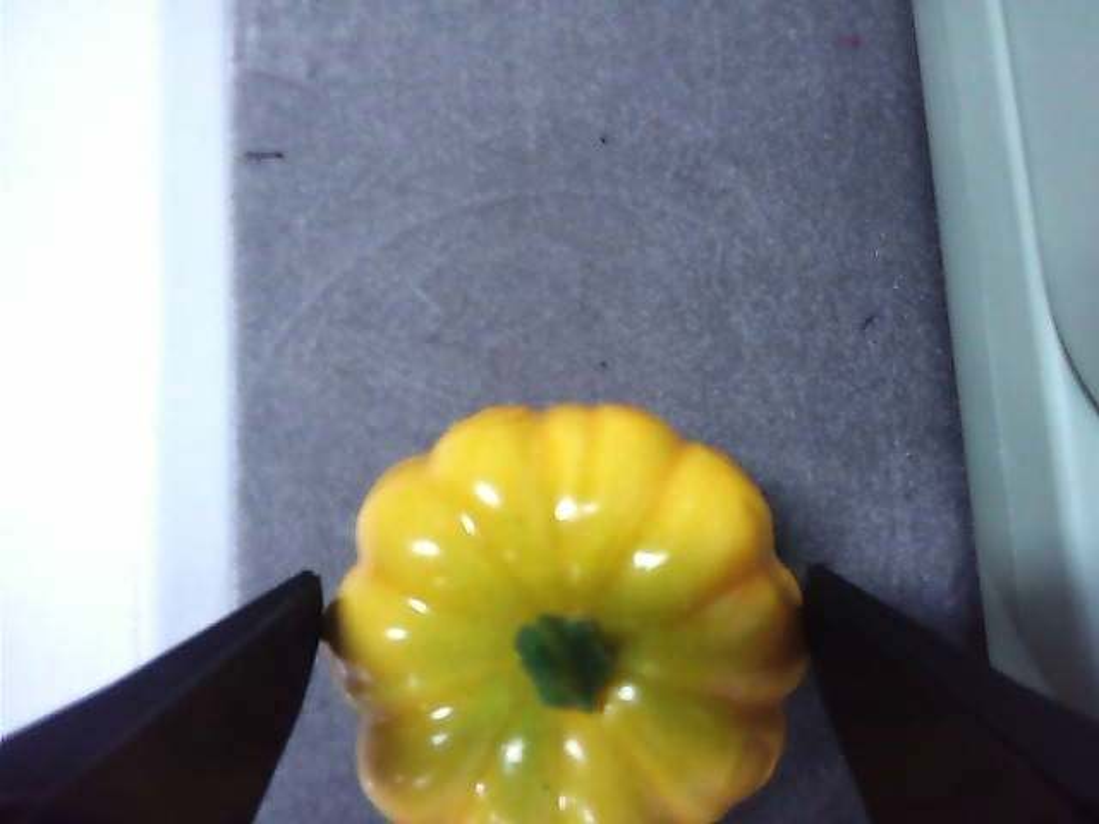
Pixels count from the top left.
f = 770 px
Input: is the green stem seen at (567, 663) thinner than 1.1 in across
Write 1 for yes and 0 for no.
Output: 1
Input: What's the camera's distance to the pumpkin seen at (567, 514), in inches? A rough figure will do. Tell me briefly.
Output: Estimated at 4 in.
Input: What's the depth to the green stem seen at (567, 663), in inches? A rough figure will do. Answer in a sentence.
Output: It's about 4 in away.
